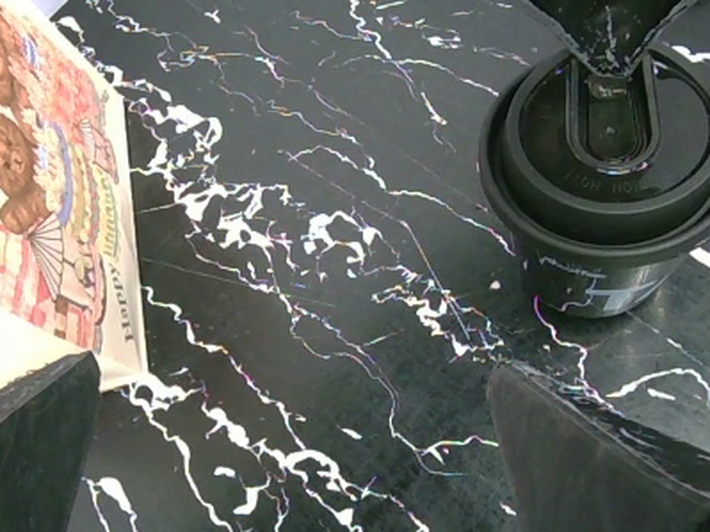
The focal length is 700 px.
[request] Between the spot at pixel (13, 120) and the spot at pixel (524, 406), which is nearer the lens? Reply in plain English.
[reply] The spot at pixel (524, 406), I think.
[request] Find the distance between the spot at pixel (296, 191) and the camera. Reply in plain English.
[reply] I'd estimate 41 cm.
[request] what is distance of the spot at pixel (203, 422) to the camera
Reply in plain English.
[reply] 36 cm from the camera.
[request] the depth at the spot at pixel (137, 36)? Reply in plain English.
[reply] I'd say 50 cm.
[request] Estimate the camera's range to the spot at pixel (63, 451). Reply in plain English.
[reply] The camera is 13 cm from the spot at pixel (63, 451).
